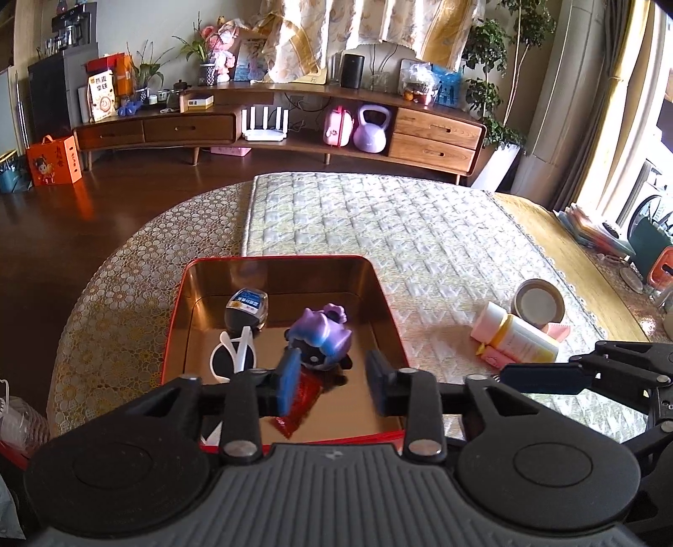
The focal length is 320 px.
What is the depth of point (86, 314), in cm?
28.7
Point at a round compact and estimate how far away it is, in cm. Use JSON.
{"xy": [538, 304], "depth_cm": 34.3}
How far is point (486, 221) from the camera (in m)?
0.547
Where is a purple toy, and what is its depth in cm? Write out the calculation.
Pixel: (321, 335)
Opposite edges: (287, 340), (351, 335)
Size in pixels = sqrt((351 - 287)^2 + (340 - 335)^2) = 64 px
True size: about 5.4 cm
Depth = focal length * true size / size in pixels = 320 * 5.4 / 64 = 27.0 cm
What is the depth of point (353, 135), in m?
1.597
